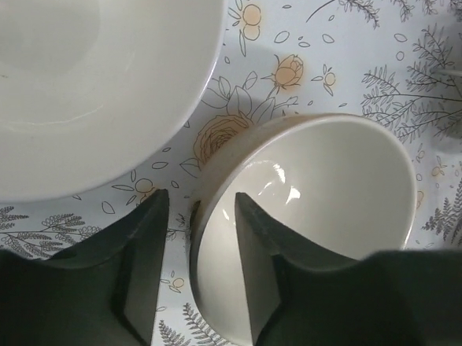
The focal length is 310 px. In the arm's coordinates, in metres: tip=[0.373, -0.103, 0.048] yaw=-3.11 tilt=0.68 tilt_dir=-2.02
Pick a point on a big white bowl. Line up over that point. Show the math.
Big white bowl: pixel (86, 65)
Spot straight below the gripper: (183, 179)
Error right in the picture ≈ -0.046 m
Error up in the picture ≈ 0.061 m
Picture right, in the arm's axes = (cos(yaw), sin(yaw)) = (cos(-3.11), sin(-3.11)) = (-1.000, -0.032)
Picture up, in the arm's axes = (-sin(yaw), cos(yaw)) = (0.032, -1.000)
Move = error right × picture right + error up × picture up = -0.046 × (-1.000, -0.032) + 0.061 × (0.032, -1.000) = (0.048, -0.060) m
Target = tip + move = (0.373, -0.103) + (0.048, -0.060) = (0.421, -0.163) m
Length of the move = √(0.048² + (-0.060)²) = 0.077 m
Already lined up (within 0.02 m)? 0.077 ≥ 0.02, so no
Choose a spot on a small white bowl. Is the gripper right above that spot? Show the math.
Small white bowl: pixel (333, 175)
Spot straight below the gripper: (183, 179)
Error right in the picture ≈ 0.080 m
Error up in the picture ≈ 0.002 m
Picture right, in the arm's axes = (cos(yaw), sin(yaw)) = (cos(-3.11), sin(-3.11)) = (-1.000, -0.032)
Picture up, in the arm's axes = (-sin(yaw), cos(yaw)) = (0.032, -1.000)
Move = error right × picture right + error up × picture up = 0.080 × (-1.000, -0.032) + 0.002 × (0.032, -1.000) = (-0.080, -0.005) m
Target = tip + move = (0.373, -0.103) + (-0.080, -0.005) = (0.293, -0.108) m
Length of the move = √((-0.080)² + (-0.005)²) = 0.080 m
Lined up (within 0.02 m)? 0.080 ≥ 0.02, so no
